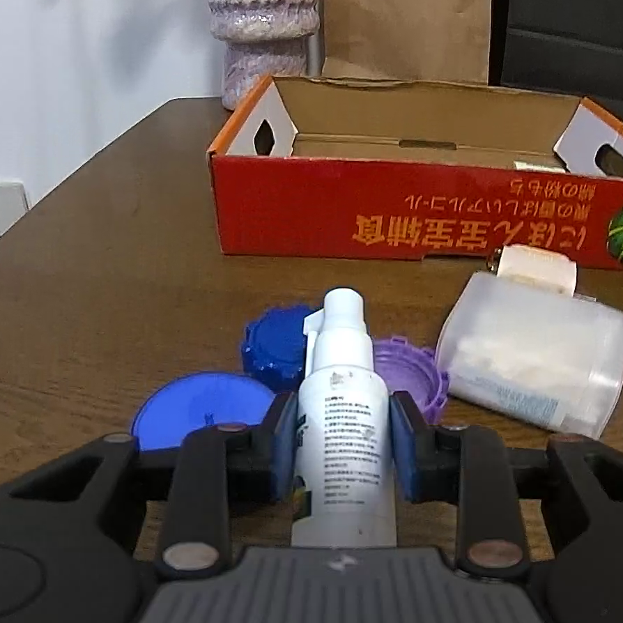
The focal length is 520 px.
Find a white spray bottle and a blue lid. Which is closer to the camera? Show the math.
White spray bottle: at (345, 425), depth ≈ 13.3 cm
Blue lid: at (195, 411), depth ≈ 20.1 cm
Comparison: 13.3 < 20.1
Closer to the camera: white spray bottle
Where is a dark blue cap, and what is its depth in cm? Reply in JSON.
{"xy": [275, 345], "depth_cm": 24.0}
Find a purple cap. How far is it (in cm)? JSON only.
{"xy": [411, 369], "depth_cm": 22.3}
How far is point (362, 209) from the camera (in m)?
0.31
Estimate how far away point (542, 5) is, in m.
0.49
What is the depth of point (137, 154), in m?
0.49
